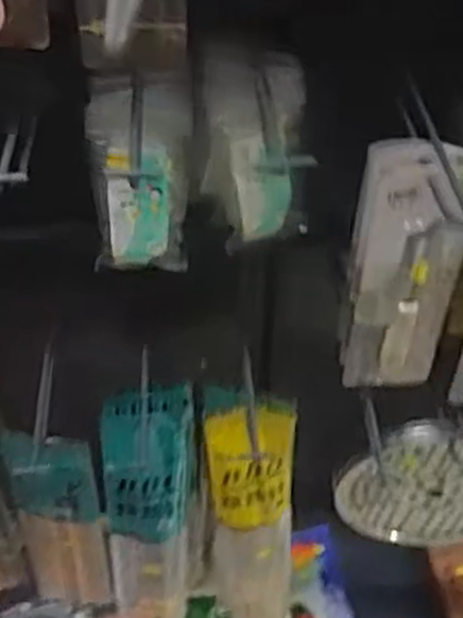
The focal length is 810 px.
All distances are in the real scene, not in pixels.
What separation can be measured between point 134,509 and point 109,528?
2.11 inches

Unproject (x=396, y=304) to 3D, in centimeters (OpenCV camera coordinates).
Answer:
(14.9, -0.7, 75.9)

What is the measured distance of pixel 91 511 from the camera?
0.91 meters

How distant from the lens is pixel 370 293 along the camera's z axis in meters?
0.76

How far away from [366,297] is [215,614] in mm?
743

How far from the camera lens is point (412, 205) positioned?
2.225 ft

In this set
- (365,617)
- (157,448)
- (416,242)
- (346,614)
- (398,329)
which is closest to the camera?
(416,242)

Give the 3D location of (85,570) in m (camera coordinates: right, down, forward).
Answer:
(-0.174, 0.303, 1.002)

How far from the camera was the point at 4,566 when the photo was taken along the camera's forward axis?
0.98 meters

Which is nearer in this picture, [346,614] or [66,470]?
[66,470]

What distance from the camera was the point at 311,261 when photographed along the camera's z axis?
1.14 meters

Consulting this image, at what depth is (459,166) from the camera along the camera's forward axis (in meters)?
0.68

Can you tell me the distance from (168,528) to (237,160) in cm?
46.4

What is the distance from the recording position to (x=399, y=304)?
75.7cm

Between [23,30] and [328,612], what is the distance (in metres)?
1.14

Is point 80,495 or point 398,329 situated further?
point 80,495

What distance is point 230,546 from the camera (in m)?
1.08

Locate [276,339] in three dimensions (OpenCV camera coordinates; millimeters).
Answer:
(64, 40, 1201)

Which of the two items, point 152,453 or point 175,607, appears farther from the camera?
point 175,607

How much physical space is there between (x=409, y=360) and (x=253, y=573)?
1.372ft

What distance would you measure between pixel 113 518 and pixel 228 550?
0.683ft

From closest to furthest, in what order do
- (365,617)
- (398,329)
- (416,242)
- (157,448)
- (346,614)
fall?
(416,242)
(398,329)
(157,448)
(346,614)
(365,617)

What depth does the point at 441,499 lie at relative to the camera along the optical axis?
96.4cm
